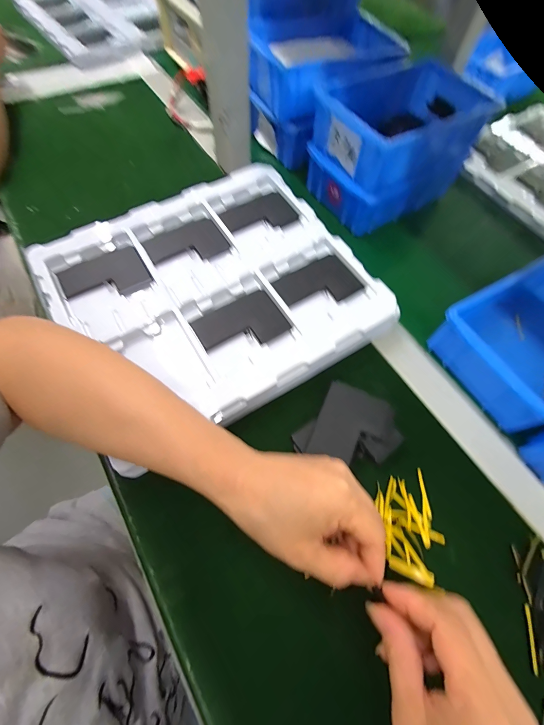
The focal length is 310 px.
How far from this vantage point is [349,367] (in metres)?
0.344

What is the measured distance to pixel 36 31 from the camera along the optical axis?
564 mm

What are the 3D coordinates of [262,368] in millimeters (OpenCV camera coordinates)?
(-9, 5, 298)

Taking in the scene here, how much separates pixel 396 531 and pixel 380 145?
0.381m

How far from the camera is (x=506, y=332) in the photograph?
0.366m

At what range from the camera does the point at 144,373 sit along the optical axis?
0.798ft

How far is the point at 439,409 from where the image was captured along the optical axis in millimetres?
349

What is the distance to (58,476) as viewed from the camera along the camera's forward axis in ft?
1.737

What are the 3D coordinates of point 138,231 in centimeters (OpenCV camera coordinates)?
(-15.9, -15.6, 36.6)

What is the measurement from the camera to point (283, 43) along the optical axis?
45.0cm

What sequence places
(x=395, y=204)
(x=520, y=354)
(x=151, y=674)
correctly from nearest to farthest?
(x=151, y=674), (x=520, y=354), (x=395, y=204)

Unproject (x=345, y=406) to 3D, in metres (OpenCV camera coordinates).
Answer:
(0.071, 0.042, 0.295)

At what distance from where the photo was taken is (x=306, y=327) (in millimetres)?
326

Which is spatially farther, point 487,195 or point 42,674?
point 487,195

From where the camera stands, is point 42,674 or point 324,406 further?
point 324,406

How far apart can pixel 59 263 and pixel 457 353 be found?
442 mm

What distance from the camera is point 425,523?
272 mm

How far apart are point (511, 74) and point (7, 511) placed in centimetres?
114.3

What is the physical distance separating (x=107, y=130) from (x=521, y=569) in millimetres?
769

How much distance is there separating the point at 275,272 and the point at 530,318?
318mm

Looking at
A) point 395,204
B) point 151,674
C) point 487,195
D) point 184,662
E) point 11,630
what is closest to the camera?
point 11,630

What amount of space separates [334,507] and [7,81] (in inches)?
33.04

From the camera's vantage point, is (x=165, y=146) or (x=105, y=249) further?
(x=165, y=146)
